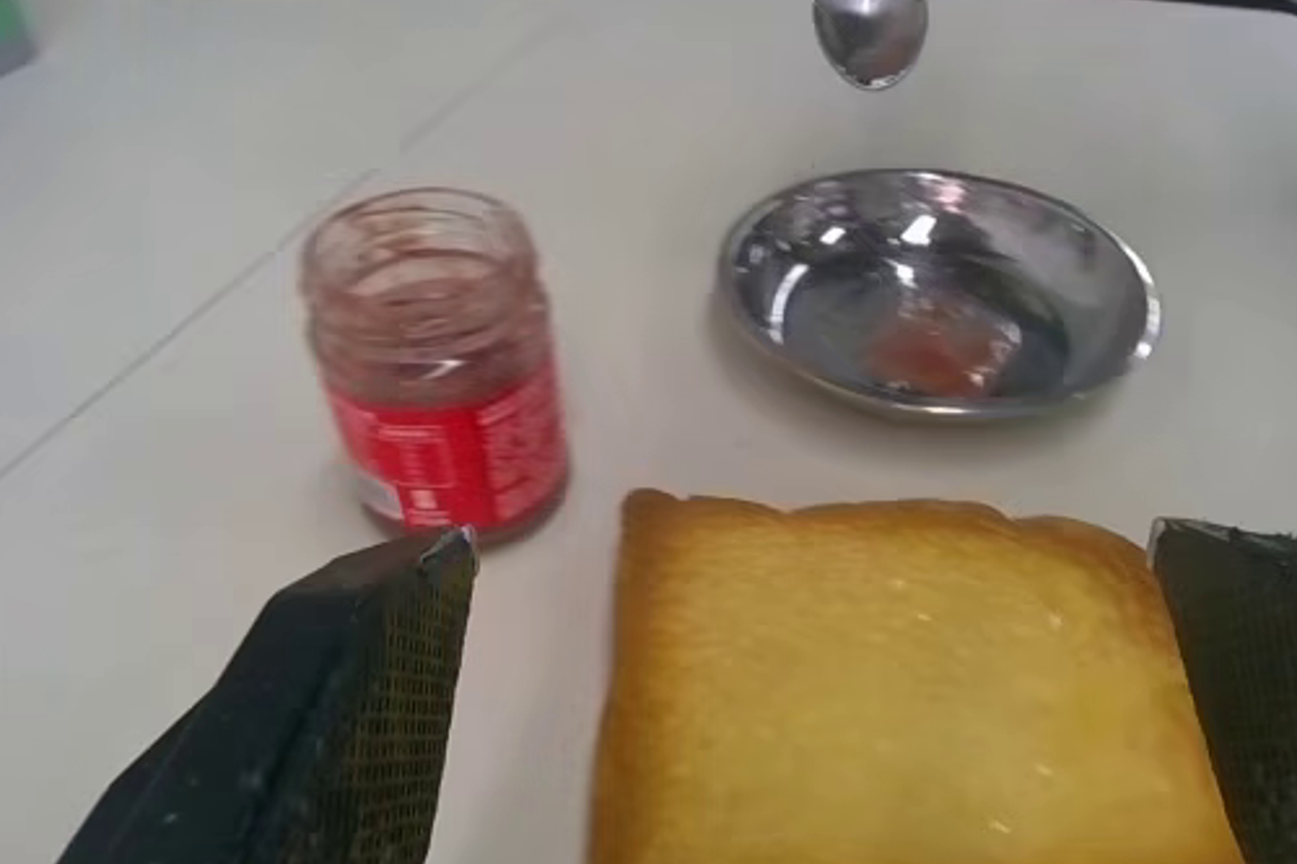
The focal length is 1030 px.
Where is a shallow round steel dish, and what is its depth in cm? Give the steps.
Position in the image: (924, 291)
Edge pixels: (718, 279), (1158, 310)
Size in pixels = sqrt((1158 - 718)^2 + (310 - 279)^2) = 441 px
Physical size: about 13.6 cm
Depth = focal length * physical size / size in pixels = 1030 * 13.6 / 441 = 31.8 cm
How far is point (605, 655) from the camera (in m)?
0.245
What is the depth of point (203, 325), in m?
0.343
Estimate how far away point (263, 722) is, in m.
0.062
